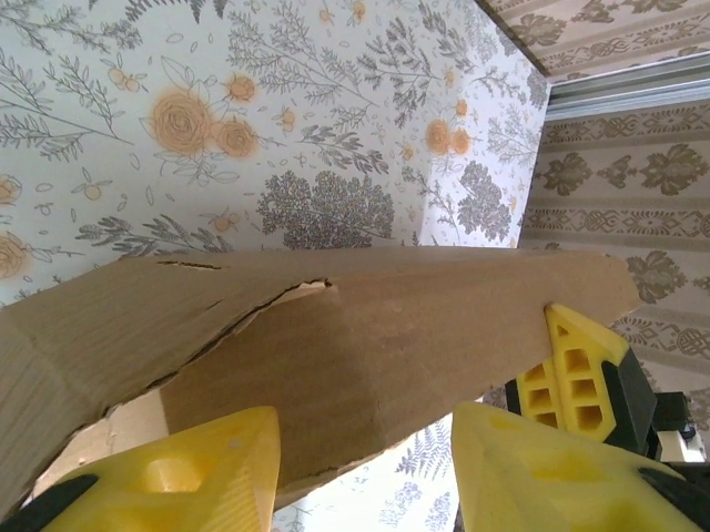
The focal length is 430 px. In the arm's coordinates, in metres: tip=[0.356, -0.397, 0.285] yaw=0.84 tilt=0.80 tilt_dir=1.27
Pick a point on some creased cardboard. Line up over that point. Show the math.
Creased cardboard: pixel (405, 331)
Spot straight below the gripper: (309, 394)
Gap right in the image: about 0.037 m
Gap up in the image: about 0.008 m
Image right, in the arm's axes = (cos(yaw), sin(yaw)) = (cos(0.84), sin(0.84)) = (0.667, 0.745)
Image up, in the arm's axes = (-sin(yaw), cos(yaw)) = (-0.745, 0.667)
Move = gap right * image right + gap up * image up = 0.037 * (0.667, 0.745) + 0.008 * (-0.745, 0.667) = (0.019, 0.033) m
New position = tip + move = (0.356, -0.397) + (0.019, 0.033) = (0.375, -0.364) m
Distance to move = sqrt(0.019^2 + 0.033^2) = 0.038 m
Lined up to begin with (within 0.02 m)? 0.038 >= 0.02, so no
